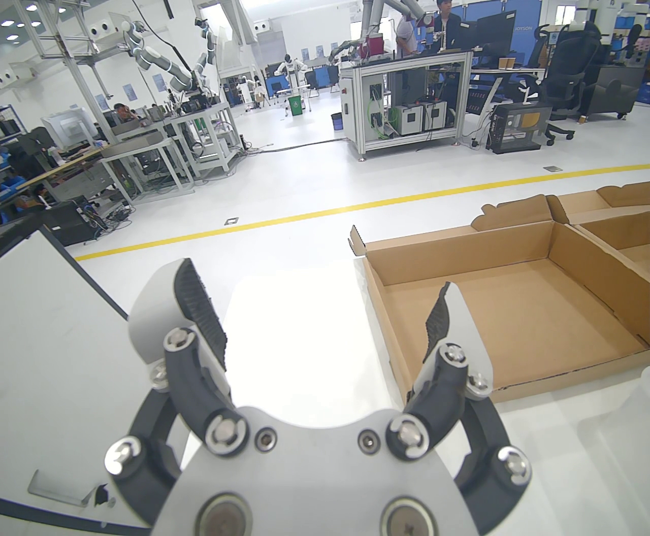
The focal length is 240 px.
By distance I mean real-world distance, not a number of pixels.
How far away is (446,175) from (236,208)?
6.708ft

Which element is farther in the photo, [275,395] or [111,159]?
[111,159]

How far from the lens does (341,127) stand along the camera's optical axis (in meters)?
4.004

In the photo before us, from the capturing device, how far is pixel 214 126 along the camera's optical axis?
3270 mm

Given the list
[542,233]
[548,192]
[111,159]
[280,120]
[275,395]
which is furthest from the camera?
[280,120]

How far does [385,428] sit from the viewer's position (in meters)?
0.063

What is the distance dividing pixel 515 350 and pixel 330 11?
6996 millimetres

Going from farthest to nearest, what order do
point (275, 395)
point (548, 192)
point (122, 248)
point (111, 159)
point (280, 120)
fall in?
1. point (280, 120)
2. point (111, 159)
3. point (122, 248)
4. point (548, 192)
5. point (275, 395)

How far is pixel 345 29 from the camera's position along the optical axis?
4.766 metres

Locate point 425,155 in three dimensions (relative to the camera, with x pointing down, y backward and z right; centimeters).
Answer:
(-126.4, -260.0, 118.7)

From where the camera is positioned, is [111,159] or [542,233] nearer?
[542,233]

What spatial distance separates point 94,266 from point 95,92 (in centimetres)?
339.6

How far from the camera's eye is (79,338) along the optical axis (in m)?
0.408

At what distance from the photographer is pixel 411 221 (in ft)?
5.810

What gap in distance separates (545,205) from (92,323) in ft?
2.755

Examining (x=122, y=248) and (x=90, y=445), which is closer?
(x=90, y=445)

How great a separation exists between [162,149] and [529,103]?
412.4 cm

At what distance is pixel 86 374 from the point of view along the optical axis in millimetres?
406

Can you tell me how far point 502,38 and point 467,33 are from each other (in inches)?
15.26

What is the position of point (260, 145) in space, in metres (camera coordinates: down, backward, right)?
(-2.162, -4.109, -0.955)

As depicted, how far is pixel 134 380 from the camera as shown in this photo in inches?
19.96

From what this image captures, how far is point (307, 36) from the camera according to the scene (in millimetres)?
5072

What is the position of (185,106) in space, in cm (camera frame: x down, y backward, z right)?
(-213.0, -301.7, -169.5)
